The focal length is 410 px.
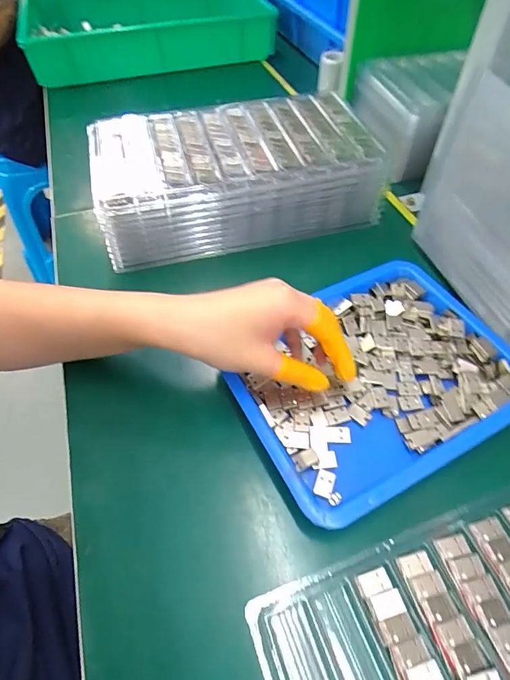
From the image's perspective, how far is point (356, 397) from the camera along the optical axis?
327mm

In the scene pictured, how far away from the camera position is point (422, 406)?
323 millimetres

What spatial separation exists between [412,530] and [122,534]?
196mm

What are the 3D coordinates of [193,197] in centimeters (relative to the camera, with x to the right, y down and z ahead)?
(-5.8, -13.4, 38.7)

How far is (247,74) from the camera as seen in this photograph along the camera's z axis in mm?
783

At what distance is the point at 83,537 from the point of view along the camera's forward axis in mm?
274

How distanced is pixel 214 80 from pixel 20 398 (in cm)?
100.3

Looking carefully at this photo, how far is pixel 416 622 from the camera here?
23.8 centimetres

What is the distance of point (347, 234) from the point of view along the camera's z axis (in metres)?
0.464

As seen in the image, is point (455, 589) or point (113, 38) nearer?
point (455, 589)

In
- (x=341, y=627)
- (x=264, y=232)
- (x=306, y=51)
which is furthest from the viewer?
(x=306, y=51)

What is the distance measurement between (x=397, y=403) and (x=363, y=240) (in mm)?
221

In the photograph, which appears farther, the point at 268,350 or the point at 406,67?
the point at 406,67

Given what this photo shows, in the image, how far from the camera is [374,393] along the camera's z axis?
0.325 metres

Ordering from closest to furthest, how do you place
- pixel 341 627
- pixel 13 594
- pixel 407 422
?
1. pixel 341 627
2. pixel 407 422
3. pixel 13 594

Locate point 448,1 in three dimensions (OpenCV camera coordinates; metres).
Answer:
(0.296, -0.520, 0.630)

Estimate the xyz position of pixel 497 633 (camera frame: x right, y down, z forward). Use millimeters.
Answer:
(137, 166, 233)

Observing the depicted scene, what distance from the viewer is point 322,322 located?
0.893ft

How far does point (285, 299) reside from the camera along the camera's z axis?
0.274m

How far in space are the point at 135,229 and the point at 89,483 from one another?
23.9 cm

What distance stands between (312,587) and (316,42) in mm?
788

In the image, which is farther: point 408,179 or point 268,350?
point 408,179

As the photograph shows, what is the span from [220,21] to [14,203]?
913mm
